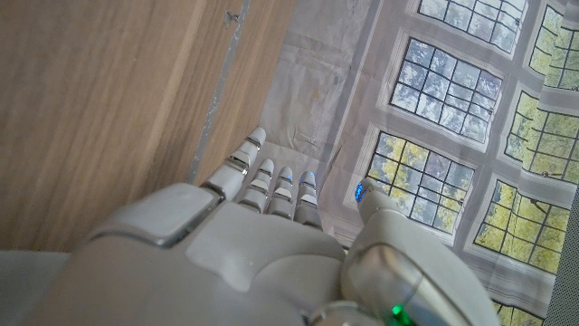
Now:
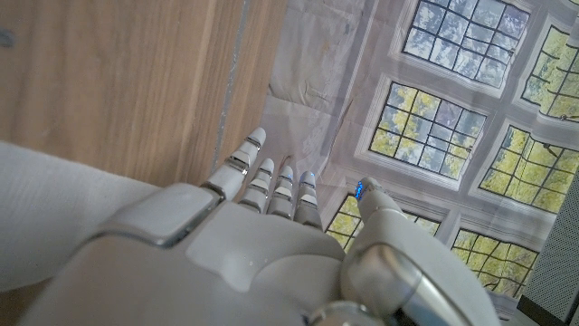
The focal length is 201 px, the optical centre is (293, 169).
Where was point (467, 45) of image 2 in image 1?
[450, 102]
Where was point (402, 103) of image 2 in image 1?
[391, 153]
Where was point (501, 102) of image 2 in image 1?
[487, 157]
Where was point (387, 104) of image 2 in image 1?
[376, 153]
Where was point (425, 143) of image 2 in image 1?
[416, 194]
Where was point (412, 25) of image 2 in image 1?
[398, 81]
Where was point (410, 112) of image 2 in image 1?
[399, 162]
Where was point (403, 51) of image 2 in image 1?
[391, 103]
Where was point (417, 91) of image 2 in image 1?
[405, 141]
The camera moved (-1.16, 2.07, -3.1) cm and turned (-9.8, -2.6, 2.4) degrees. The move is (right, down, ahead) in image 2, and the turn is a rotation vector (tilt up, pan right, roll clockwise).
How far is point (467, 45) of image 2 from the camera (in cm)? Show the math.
Match in image 1: (450, 102)
Lens distortion: small, but non-square pixels can throw off triangulation
Depth by eye ≈ 48.4 cm
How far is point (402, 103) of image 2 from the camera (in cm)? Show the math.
Match in image 1: (391, 153)
Lens distortion: small
Corrected for the turn = (391, 153) rotated by (9.8, 2.6, -2.4) degrees = (404, 112)
Disparity in y = 112 - 103 = 9 px, too small to triangulate
Depth by eye ≈ 49.9 cm
